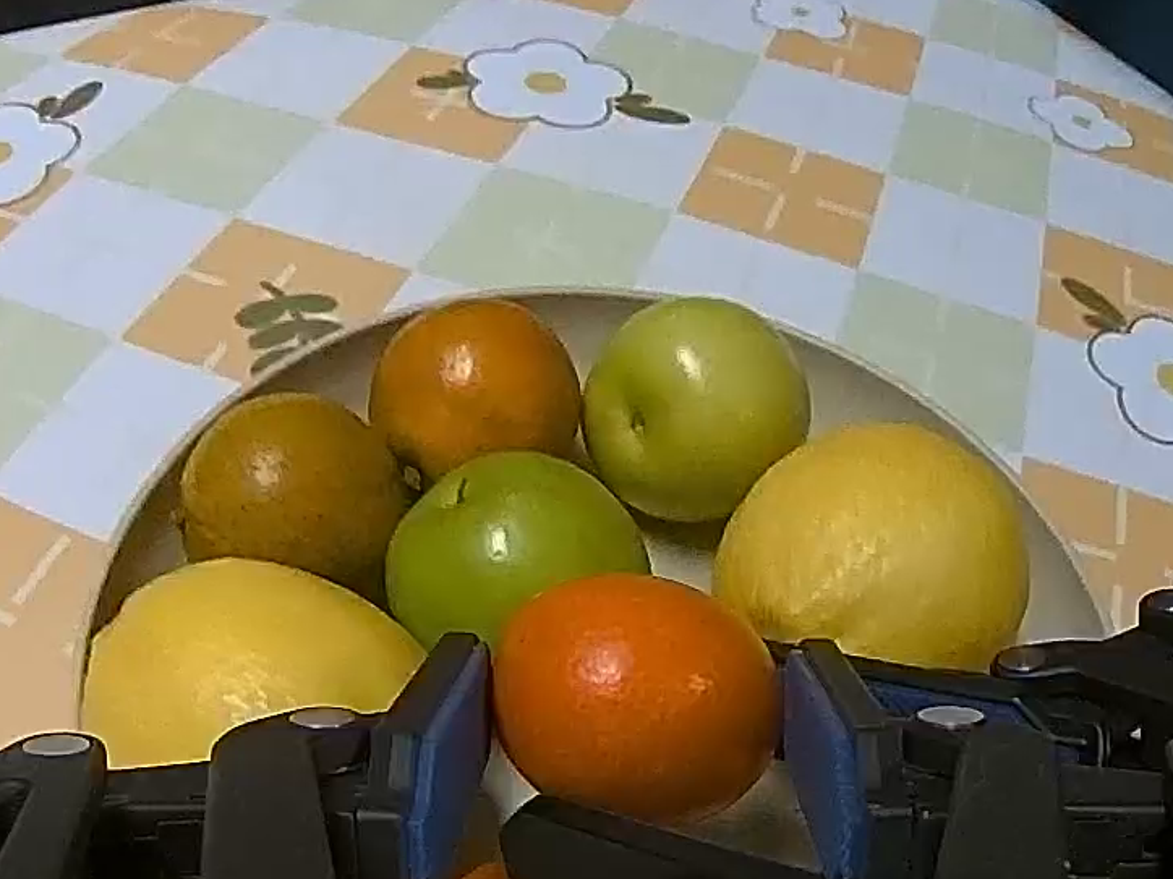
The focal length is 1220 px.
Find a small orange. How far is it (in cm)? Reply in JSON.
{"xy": [475, 376], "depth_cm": 22.9}
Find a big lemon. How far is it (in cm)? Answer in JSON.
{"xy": [880, 538], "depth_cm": 19.9}
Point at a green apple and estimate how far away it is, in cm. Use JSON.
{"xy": [700, 399], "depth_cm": 23.4}
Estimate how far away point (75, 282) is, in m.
0.292
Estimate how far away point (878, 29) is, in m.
0.454
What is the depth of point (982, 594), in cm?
19.7
